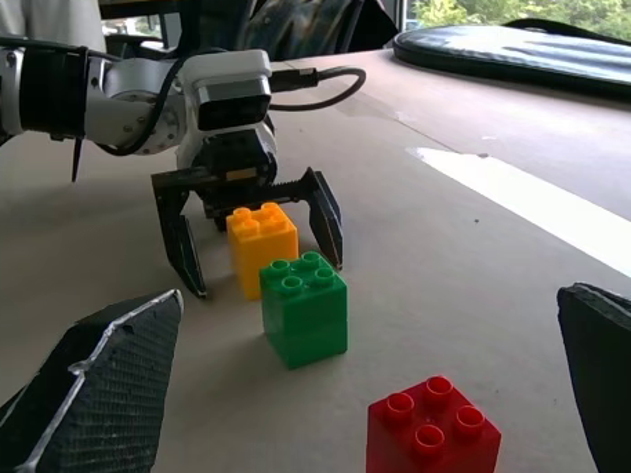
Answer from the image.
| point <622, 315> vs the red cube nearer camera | point <622, 315> |
